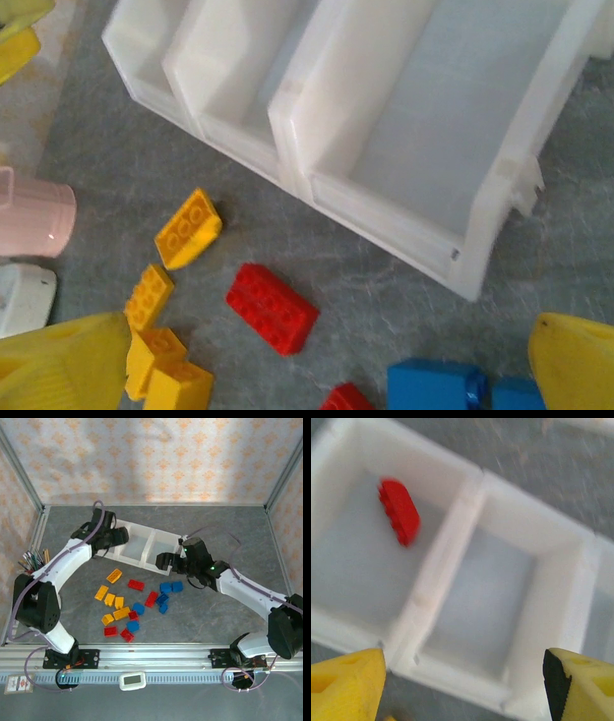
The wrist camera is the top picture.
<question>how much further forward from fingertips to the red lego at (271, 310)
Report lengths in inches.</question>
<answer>5.0 in more.</answer>
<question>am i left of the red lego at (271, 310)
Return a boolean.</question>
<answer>False</answer>
